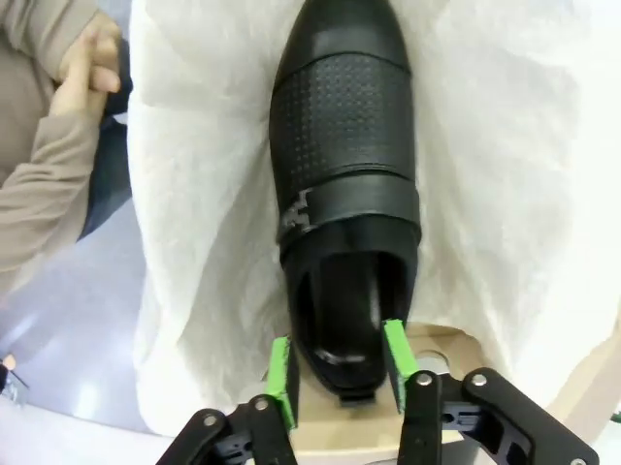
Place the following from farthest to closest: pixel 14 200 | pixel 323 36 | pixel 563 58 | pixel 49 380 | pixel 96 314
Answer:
pixel 49 380, pixel 96 314, pixel 14 200, pixel 323 36, pixel 563 58

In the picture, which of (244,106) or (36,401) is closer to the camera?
(244,106)

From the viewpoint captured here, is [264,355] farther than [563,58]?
Yes

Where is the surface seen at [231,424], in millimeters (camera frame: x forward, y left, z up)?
(97, 25, -58)

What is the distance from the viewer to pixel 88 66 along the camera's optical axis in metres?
0.23

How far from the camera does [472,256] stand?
21.2 cm

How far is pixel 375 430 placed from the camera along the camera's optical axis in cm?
19.8

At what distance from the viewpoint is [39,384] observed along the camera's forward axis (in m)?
1.51

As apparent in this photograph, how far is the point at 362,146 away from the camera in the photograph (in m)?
0.17

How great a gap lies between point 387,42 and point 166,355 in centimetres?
21.6

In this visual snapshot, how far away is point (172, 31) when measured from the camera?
5.16 inches

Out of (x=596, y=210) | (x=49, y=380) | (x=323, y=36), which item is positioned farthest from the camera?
(x=49, y=380)

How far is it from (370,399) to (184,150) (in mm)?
179

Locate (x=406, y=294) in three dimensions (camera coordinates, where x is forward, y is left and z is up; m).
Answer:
(0.182, -0.049, -0.029)

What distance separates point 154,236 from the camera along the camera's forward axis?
14.9cm

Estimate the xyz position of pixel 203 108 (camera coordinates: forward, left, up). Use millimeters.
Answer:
(161, 54, 65)

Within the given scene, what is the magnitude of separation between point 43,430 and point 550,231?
8.552 feet

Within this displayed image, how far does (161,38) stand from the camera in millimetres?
126

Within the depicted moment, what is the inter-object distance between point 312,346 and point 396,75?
0.17 meters

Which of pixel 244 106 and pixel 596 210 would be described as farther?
pixel 244 106

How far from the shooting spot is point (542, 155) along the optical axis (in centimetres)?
15.0

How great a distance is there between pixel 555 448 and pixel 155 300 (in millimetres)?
171

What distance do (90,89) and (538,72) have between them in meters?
0.32
